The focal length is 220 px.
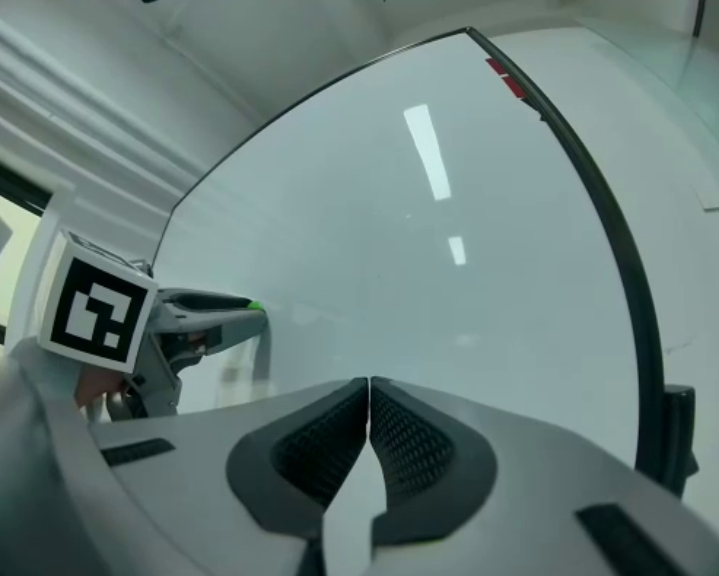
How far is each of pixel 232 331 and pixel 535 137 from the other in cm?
33.1

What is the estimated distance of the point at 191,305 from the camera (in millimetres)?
208

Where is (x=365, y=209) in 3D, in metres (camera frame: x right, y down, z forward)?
(0.005, -0.078, 0.210)

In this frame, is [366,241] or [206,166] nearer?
[366,241]

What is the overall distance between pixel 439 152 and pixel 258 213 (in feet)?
0.90

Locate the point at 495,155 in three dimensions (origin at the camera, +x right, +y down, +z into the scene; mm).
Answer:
(121, -116, 154)

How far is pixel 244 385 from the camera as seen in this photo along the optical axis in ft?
0.76

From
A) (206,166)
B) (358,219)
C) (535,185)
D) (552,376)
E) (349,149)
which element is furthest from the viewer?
(206,166)

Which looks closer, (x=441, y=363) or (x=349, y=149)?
(x=441, y=363)

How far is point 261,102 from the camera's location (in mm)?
1655

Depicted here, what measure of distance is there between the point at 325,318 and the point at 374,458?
0.12 meters

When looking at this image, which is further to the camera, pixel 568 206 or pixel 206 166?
pixel 206 166

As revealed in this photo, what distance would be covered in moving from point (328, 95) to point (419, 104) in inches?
9.78

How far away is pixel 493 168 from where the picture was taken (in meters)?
0.15

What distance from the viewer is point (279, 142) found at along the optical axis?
37.7 centimetres

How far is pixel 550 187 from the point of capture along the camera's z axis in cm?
12.5

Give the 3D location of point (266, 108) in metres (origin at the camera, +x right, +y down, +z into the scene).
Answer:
(-0.976, -1.791, 1.722)

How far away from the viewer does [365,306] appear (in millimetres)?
182

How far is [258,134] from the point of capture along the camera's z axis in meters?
0.47

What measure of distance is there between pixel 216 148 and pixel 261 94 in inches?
30.94

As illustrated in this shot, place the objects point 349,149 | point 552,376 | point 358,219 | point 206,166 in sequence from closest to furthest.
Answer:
1. point 552,376
2. point 358,219
3. point 349,149
4. point 206,166

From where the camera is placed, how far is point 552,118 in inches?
5.07

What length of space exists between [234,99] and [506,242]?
253.8 centimetres
